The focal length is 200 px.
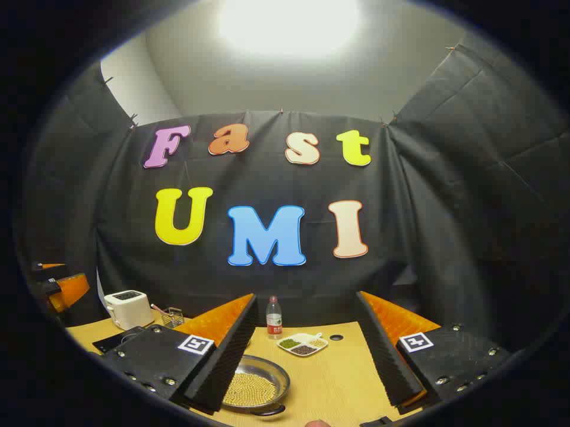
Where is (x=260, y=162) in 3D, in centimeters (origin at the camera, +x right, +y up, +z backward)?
(-12.9, 29.7, -94.0)

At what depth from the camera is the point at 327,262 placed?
0.808 metres

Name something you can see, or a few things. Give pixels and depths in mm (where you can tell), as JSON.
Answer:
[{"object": "pot", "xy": [255, 386]}, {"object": "bottle", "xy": [274, 317], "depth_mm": 636}, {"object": "dark handle", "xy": [269, 410]}]

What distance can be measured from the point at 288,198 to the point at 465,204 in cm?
78.4

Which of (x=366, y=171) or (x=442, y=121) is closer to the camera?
(x=442, y=121)

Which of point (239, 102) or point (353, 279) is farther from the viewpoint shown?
point (239, 102)

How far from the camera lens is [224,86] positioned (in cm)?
178.8

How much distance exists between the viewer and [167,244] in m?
0.820

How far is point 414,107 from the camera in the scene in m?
0.718

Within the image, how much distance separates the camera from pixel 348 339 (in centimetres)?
55.5

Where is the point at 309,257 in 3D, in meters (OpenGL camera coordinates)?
(0.107, -0.219, -0.818)

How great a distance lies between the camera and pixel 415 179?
0.761 metres

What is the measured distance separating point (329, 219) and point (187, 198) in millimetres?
710

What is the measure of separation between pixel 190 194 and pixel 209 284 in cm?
50.8

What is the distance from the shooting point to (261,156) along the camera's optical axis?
37.38 inches

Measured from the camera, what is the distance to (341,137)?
1.002 m

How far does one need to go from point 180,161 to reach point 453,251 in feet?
4.655

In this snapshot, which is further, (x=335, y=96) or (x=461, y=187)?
(x=335, y=96)
